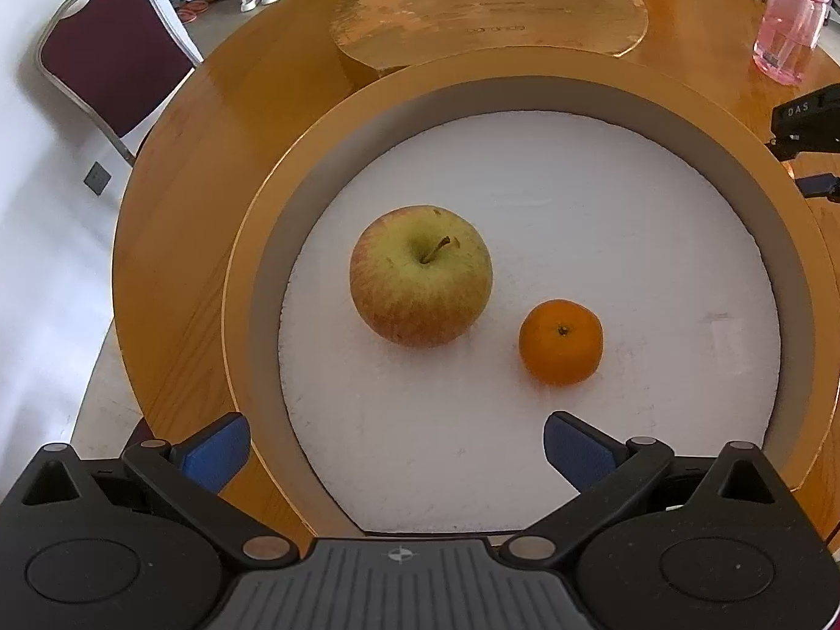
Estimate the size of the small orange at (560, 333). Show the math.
Physical size ≈ 4.5 cm
Edges: (560, 299), (560, 385)
Size in pixels = 385 - 299 = 86 px
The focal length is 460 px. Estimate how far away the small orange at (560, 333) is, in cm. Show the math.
Depth = focal length · physical size / size in pixels = 460 · 4.5 / 86 = 24.1 cm
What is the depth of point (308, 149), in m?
0.296
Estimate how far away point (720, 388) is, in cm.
22.6
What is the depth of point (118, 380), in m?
1.260
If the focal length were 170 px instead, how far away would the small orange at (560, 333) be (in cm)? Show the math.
Depth = focal length · physical size / size in pixels = 170 · 4.5 / 86 = 8.9 cm
